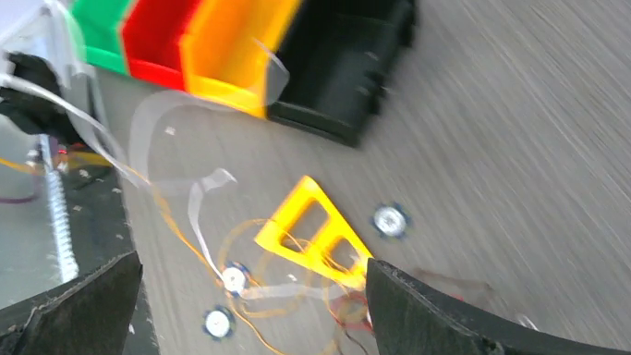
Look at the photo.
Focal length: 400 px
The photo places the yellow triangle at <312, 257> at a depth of 43.0cm.
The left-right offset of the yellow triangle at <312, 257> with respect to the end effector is 6.0cm right.
